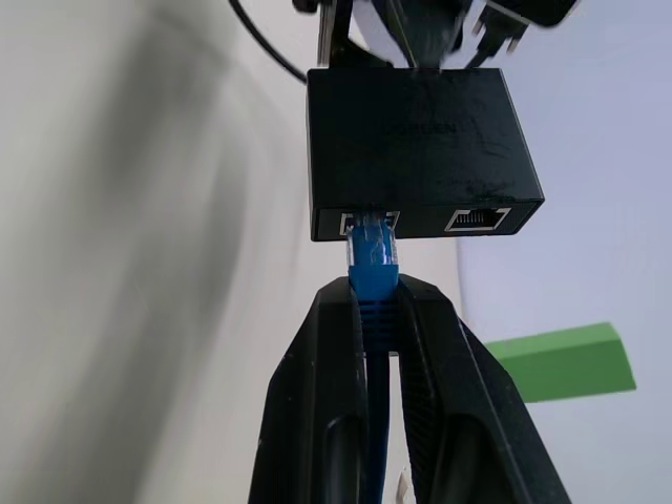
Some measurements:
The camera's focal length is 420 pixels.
The distance from the camera to the box seen at [420, 138] is 0.11 metres.
For the surface at [443, 344] versus the surface at [114, 174], the deeper object is the surface at [114, 174].
Straight-line distance, the box seen at [420, 138] to the surface at [443, 344]: 0.06 metres.
Between the surface at [101, 284] and the surface at [360, 190], the one more in the foreground is the surface at [360, 190].
The distance between the camera and the surface at [179, 269] comes out to 0.18 metres.
Between the surface at [269, 245] and the surface at [365, 236], the object deeper in the scene is the surface at [269, 245].
As the crow flies, the surface at [114, 174] to the surface at [269, 245] is 0.10 metres.
